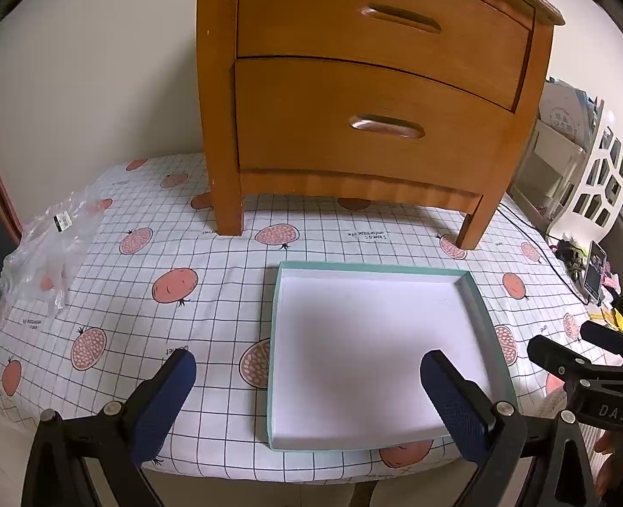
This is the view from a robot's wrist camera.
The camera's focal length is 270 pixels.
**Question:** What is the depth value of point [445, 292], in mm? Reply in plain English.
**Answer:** Maybe 367 millimeters.

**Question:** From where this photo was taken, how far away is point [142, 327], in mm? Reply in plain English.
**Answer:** Depth: 286 millimeters.

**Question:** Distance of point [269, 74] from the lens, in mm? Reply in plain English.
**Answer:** Point [269, 74] sits about 253 millimeters away.

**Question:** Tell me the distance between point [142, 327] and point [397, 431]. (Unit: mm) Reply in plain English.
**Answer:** Around 333 millimeters.

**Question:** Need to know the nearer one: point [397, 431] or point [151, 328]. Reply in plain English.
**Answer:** Point [397, 431].

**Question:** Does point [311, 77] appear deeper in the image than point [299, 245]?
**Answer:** No

